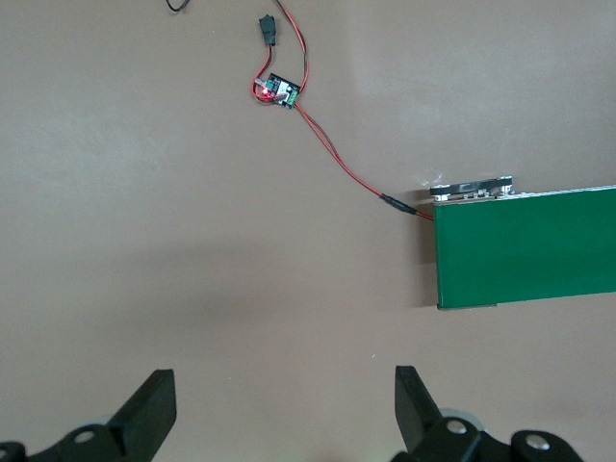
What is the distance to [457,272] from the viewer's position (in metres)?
0.523

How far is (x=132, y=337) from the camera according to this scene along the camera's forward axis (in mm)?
632

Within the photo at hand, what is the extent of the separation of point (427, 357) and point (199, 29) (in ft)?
2.045

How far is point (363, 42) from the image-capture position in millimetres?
535

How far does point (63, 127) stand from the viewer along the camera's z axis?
0.571 m

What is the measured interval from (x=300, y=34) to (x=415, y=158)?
24.6 cm

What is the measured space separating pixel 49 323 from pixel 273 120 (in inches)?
20.22

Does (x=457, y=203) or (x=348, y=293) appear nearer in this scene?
(x=457, y=203)

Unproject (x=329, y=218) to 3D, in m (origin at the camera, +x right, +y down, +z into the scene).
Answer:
(0.029, -0.027, 0.584)

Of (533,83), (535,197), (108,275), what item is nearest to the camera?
(535,197)

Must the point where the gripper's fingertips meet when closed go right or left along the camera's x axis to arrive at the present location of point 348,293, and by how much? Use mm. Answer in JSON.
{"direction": "right", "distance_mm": 72}

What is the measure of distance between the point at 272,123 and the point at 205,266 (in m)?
0.250

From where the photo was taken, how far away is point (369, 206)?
1.898 ft

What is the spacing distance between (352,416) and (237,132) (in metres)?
0.512

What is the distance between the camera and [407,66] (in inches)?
21.22

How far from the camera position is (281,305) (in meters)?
0.612

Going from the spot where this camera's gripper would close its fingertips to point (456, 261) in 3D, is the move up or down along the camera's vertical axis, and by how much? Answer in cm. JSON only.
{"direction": "up", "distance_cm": 2.6}

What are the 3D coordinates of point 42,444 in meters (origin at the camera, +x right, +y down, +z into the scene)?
(-0.488, 0.381, 0.675)

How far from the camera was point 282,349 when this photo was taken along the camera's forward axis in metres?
0.627

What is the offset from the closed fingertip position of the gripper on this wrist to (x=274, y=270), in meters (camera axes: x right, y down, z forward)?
(-0.048, -0.005, 0.438)

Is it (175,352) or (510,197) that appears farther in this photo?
(175,352)

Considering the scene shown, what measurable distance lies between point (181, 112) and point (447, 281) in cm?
46.4

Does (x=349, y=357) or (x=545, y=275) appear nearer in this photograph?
(x=545, y=275)

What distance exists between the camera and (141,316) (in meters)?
0.624

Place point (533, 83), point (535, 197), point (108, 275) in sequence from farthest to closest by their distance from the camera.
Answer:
point (108, 275) > point (533, 83) > point (535, 197)

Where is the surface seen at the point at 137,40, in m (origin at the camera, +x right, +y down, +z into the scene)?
(-0.256, -0.286, 0.544)

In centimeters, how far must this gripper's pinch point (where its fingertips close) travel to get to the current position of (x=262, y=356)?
49.3
